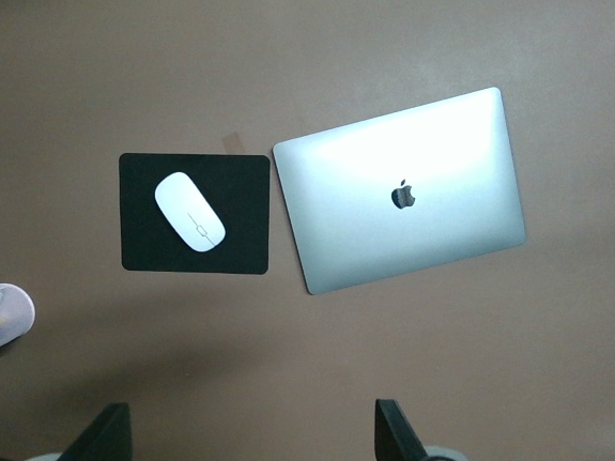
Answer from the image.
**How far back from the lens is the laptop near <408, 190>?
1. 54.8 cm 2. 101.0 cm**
1.

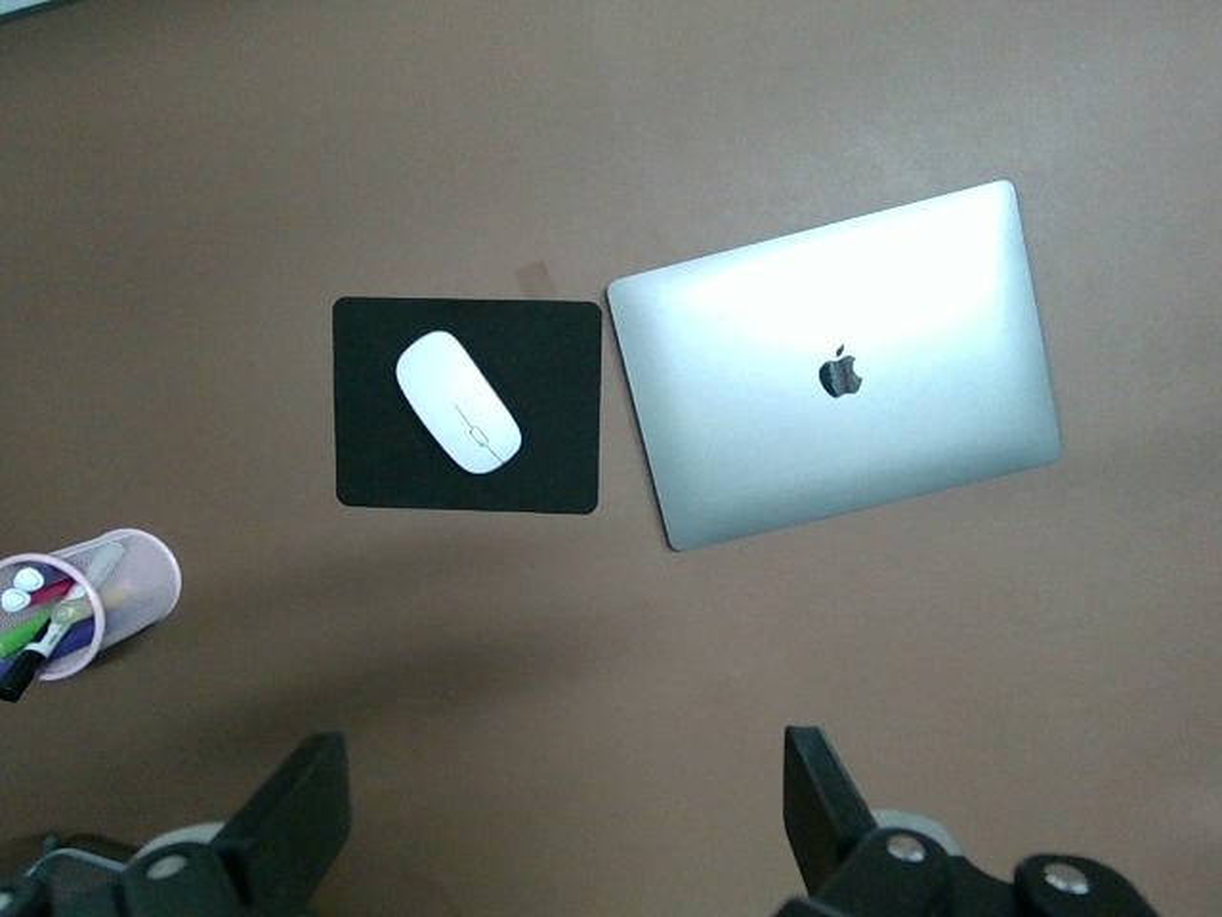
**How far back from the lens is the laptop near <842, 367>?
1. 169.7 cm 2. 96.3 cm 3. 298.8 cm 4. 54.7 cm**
4.

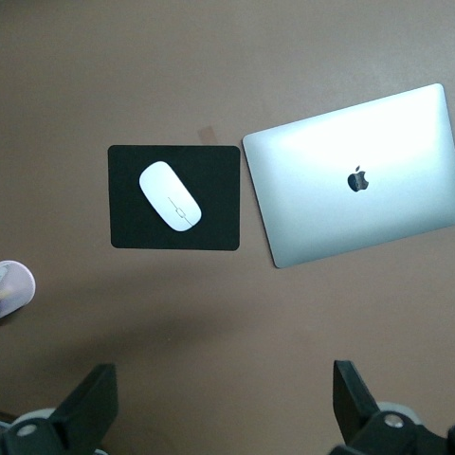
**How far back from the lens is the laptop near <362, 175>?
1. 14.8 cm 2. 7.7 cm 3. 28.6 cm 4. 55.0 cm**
4.

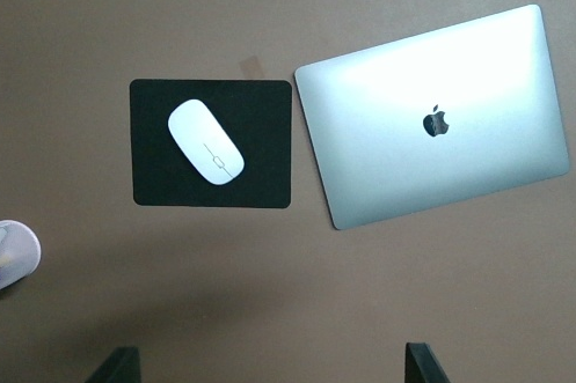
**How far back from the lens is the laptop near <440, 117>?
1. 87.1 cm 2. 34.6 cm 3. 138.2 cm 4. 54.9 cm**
4.

